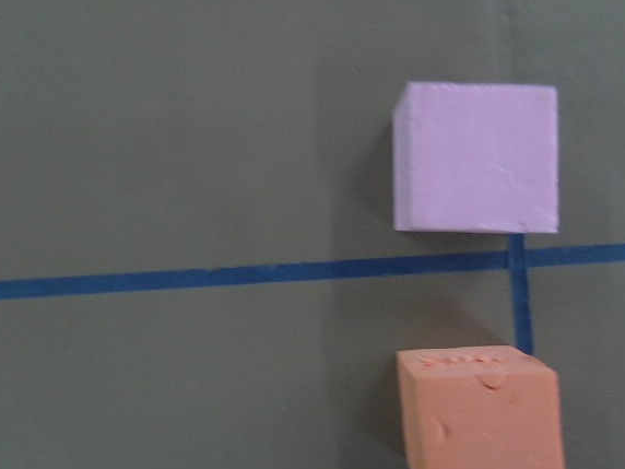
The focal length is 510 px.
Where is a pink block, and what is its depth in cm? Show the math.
Position in the image: (475, 144)
Edge pixels: (475, 84), (475, 232)
Apparent size = 232 - 84 = 148 px
True size ≈ 6.1 cm
Distance = focal length * true size / apparent size = 510 * 6.1 / 148 = 21.0 cm
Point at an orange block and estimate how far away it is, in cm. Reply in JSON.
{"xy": [480, 405], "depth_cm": 21.0}
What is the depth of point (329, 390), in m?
0.27
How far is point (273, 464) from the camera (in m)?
0.27
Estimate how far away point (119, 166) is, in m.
0.27
